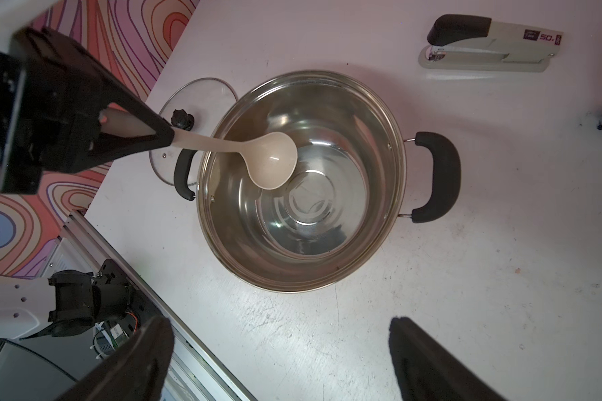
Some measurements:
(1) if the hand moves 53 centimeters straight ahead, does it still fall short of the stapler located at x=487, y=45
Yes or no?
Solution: no
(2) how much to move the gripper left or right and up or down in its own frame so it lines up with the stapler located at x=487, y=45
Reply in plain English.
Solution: To center the stapler located at x=487, y=45 on the tool axis, the gripper moves 26.7 centimeters right and 12.7 centimeters up.
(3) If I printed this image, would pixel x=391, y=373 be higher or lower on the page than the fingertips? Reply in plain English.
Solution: In the image, pixel x=391, y=373 appears lower than the fingertips.
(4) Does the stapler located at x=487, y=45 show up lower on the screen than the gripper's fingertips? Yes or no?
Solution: No.
